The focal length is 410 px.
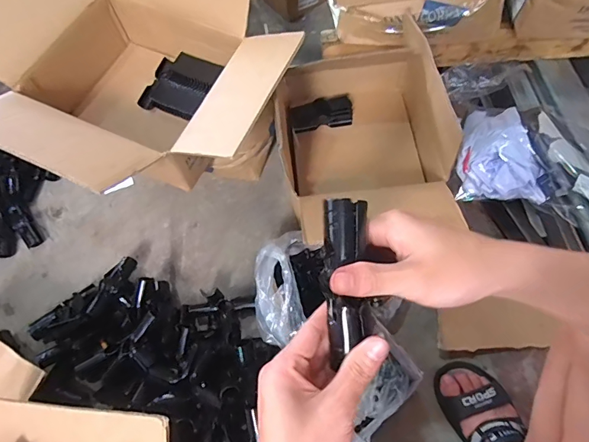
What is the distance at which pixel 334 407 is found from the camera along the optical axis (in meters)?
0.270

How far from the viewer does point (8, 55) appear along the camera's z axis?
720mm

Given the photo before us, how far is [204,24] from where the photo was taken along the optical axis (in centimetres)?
78.0

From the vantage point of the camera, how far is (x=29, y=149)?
1.961ft

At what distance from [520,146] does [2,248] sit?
105.2 cm

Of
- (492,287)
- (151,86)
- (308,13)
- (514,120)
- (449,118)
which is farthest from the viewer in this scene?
(308,13)

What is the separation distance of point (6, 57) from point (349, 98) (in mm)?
649

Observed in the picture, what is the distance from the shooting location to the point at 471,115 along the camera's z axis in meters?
0.886

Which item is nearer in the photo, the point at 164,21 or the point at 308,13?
the point at 164,21

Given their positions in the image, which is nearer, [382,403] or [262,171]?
[382,403]

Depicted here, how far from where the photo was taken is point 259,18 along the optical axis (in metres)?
1.126

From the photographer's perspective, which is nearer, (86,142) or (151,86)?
(86,142)

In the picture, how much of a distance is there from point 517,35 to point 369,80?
31.1 cm

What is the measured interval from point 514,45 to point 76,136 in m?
0.871

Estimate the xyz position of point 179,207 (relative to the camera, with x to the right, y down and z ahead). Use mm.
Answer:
(-248, -29, 904)

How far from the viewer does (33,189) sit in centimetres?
95.0

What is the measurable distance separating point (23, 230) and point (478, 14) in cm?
99.9

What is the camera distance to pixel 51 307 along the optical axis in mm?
843

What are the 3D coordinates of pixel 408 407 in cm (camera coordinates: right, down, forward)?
(19.9, 32.4, 70.3)

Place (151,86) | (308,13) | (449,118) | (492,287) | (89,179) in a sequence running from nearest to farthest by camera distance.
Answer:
1. (492,287)
2. (89,179)
3. (449,118)
4. (151,86)
5. (308,13)

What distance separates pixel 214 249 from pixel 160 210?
0.528 feet

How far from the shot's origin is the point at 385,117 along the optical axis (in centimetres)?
91.6

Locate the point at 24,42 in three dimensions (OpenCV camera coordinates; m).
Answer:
(-0.468, -0.310, 0.738)
